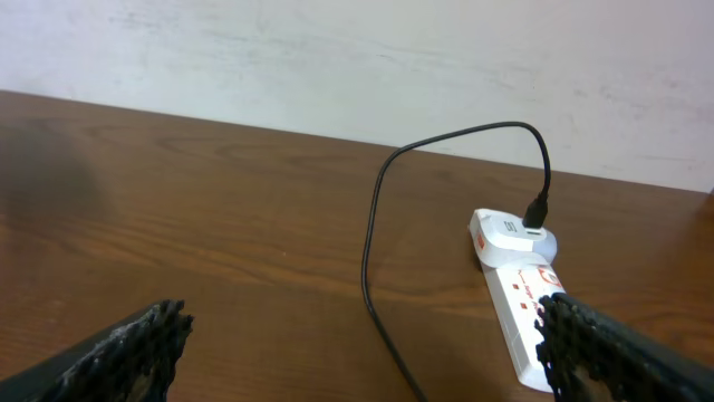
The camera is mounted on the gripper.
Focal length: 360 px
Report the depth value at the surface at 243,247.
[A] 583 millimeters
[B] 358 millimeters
[B] 358 millimeters

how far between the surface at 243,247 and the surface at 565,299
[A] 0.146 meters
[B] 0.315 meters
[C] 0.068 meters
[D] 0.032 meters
[B] 0.315 meters

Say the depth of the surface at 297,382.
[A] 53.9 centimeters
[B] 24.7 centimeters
[B] 24.7 centimeters

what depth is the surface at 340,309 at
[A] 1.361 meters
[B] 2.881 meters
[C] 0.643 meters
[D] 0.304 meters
[D] 0.304 meters

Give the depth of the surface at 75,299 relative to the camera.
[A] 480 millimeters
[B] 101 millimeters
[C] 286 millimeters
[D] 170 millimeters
[C] 286 millimeters

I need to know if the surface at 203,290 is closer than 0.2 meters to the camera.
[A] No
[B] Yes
[A] No

